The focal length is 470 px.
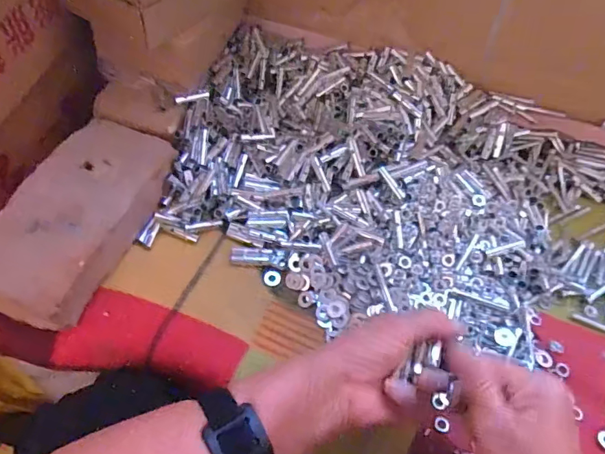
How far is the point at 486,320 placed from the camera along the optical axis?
46.7 cm

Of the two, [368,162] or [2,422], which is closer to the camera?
[368,162]

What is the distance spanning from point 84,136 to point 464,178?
0.427 metres

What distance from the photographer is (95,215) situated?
0.452 meters

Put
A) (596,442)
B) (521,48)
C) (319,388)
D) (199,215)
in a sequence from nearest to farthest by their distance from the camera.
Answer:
1. (319,388)
2. (596,442)
3. (199,215)
4. (521,48)

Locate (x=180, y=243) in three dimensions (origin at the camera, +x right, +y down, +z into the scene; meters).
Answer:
(-0.135, 0.018, 0.516)

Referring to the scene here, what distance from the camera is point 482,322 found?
0.465m

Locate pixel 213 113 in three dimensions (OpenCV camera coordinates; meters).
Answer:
(-0.108, -0.138, 0.564)

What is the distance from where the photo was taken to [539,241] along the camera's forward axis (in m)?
0.518

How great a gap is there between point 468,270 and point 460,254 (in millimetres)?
20

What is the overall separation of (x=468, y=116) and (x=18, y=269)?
53.1cm

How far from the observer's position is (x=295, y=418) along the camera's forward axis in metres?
0.320

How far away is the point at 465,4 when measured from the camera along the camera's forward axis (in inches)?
21.90

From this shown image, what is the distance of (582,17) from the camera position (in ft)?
1.749

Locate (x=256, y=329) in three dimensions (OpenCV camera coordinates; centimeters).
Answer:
(-4.5, 10.0, 46.1)

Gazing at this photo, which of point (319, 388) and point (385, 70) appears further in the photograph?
point (385, 70)

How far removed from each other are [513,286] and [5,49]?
1.831 feet

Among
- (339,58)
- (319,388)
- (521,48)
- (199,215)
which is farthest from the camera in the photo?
(339,58)

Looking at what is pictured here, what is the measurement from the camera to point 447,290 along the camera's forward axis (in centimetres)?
48.2

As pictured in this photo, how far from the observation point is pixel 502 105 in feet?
2.012

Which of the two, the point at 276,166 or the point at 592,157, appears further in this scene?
the point at 592,157

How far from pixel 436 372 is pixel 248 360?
177 millimetres

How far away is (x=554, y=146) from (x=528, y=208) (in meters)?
0.144
